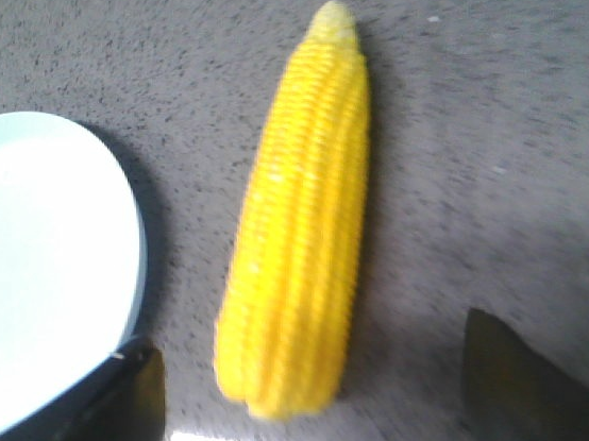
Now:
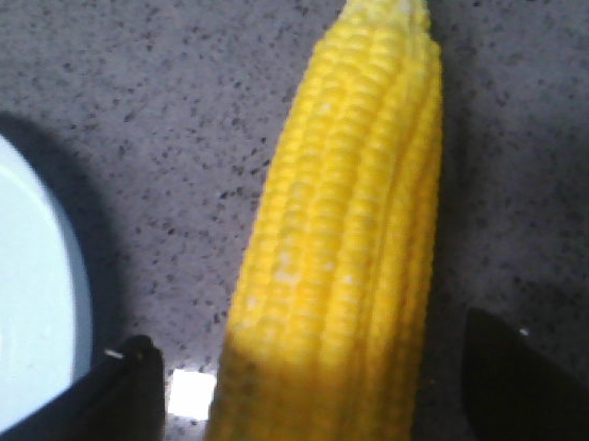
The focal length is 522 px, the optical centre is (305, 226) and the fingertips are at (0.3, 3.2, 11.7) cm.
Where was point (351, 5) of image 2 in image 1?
[308, 35]
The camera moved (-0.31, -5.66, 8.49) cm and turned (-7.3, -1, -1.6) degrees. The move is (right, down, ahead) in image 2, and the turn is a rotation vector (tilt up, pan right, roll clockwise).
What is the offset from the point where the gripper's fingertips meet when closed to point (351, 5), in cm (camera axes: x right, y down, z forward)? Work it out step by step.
Match in image 1: (308, 35)
Lens distortion: small
Without the rotation = (308, 35) rotated by (7.3, 1, 1.6) degrees = (324, -44)
Disparity in y = -44 − 5 = -49 px
Pixels from centre = -44 − 226 = -270 px
Depth = (focal length × move down − pixels from centre × move ahead) / disparity = (522 × (-5.66) − (-270) × 8.49) / (-49) = (-2954.52 − (-2292.3)) / (-49) = -662.22 / (-49) = 13.5 cm
Right of the camera = (x − centre x) × depth / focal length = (351 − 305) × 13.5 / 522 = 1.2 cm
Down from the camera = (y − centre y) × depth / focal length = (5 − 226) × 13.5 / 522 = -5.7 cm
Offset = (right, down, depth) − fingertips = (1.2, -5.7, 13.5) − (0.3, 3.2, 11.7) = (0.9, -8.9, 1.8) cm
If I closed now, would that point be between the fingertips? no
